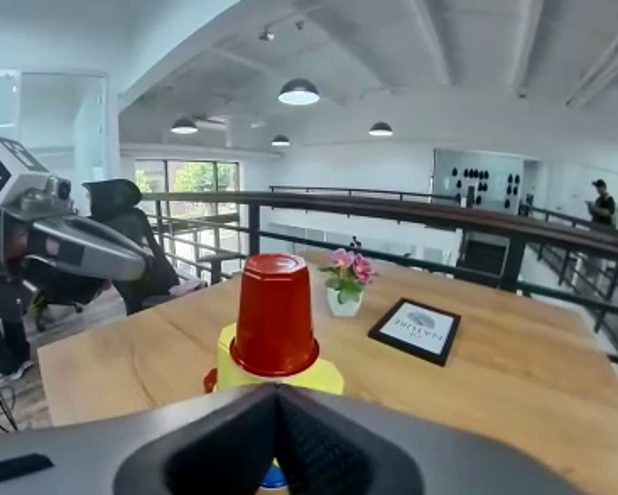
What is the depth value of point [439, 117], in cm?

~497.5 centimeters

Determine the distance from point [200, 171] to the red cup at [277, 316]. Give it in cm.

~669.8 centimeters

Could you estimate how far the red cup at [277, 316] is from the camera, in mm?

~166 millimeters

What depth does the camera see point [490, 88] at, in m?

~4.200 meters

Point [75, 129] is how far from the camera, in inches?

~94.1 inches

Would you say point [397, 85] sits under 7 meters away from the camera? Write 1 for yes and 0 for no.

1

